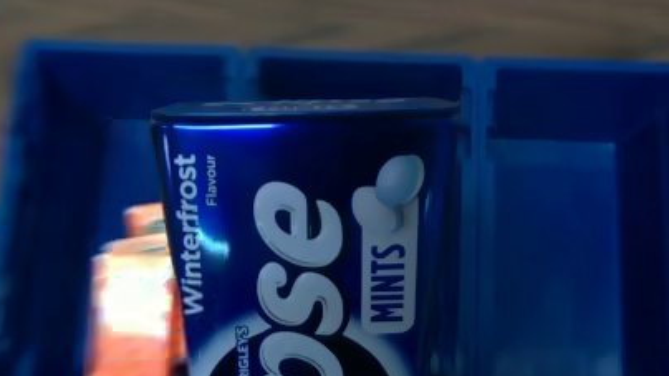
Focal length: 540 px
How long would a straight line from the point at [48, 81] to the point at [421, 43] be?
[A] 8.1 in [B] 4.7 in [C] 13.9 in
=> A
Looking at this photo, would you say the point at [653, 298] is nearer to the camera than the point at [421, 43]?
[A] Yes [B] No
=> A
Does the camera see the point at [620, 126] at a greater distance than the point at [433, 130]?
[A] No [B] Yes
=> B
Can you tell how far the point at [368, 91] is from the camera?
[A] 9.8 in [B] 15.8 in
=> A
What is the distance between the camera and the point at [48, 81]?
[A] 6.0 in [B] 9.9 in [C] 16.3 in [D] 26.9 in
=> B
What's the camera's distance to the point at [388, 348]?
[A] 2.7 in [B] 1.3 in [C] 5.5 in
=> A
